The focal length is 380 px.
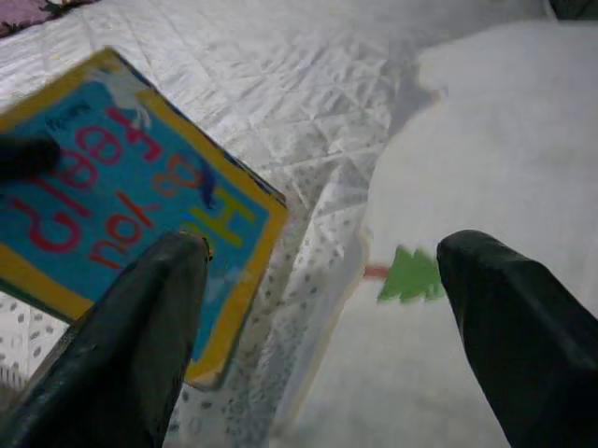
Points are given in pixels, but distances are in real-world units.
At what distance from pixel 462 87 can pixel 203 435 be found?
35.9 centimetres

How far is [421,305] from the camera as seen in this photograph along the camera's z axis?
0.204m

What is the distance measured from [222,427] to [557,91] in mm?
353

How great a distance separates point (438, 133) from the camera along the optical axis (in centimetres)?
30.6

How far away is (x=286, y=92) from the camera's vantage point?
67.2 cm

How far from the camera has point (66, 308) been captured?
0.661 feet

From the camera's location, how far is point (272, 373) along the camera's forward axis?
1.016 feet

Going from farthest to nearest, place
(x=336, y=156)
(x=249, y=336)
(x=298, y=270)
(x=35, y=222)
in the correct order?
(x=336, y=156)
(x=298, y=270)
(x=249, y=336)
(x=35, y=222)

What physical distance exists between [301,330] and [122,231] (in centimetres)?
17.7

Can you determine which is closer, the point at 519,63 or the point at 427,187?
the point at 427,187

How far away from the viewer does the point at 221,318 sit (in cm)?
26.9

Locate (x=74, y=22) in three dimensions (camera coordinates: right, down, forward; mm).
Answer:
(-567, -502, 960)

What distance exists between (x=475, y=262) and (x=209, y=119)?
576mm

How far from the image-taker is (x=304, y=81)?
70.4 cm

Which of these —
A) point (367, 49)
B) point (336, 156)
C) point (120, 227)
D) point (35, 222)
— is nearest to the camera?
point (35, 222)

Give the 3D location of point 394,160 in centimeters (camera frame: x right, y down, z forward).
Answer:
(8.0, -5.1, 31.9)

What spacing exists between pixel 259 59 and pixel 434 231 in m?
0.667

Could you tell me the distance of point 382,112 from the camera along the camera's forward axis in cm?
62.4

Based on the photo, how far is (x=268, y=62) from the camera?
30.48 inches

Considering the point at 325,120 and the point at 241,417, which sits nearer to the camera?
the point at 241,417

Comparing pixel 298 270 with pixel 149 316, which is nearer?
pixel 149 316

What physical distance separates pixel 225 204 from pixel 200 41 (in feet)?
2.306

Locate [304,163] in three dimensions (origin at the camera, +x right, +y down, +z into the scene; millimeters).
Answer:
(7, -78, 520)
